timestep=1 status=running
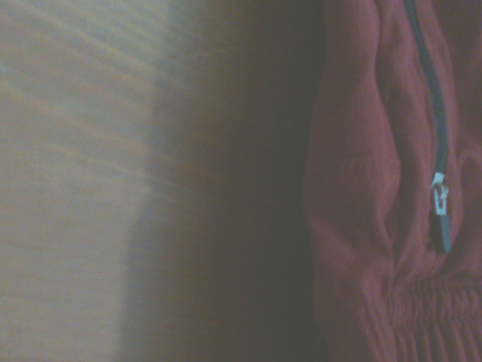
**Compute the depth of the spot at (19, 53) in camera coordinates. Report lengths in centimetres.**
roughly 13.5 cm

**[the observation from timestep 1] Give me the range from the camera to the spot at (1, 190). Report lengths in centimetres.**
roughly 13.0 cm

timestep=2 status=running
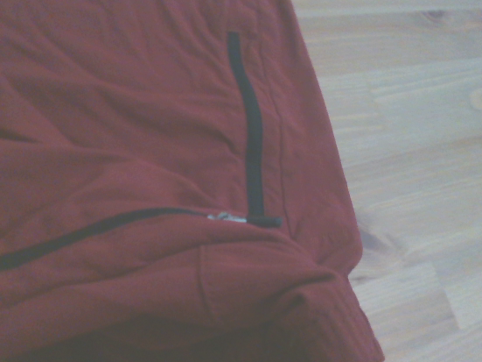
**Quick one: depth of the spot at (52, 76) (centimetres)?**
roughly 28.0 cm

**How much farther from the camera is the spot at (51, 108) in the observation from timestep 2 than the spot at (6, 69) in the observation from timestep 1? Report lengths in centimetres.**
14.3 cm

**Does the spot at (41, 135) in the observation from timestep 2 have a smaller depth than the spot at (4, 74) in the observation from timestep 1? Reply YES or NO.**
NO

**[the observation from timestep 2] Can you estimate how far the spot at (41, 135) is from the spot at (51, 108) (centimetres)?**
roughly 1.8 cm

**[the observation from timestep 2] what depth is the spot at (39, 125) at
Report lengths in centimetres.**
roughly 26.8 cm

